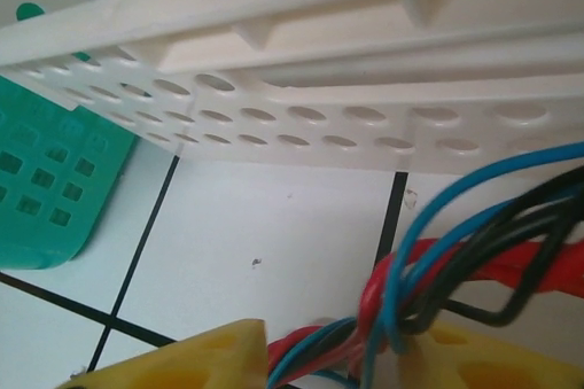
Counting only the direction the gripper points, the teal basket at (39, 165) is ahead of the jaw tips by eight centimetres.
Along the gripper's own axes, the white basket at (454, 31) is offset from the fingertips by one centimetre right, six centimetres up and two centimetres back.
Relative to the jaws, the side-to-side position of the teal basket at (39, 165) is ten centimetres left.
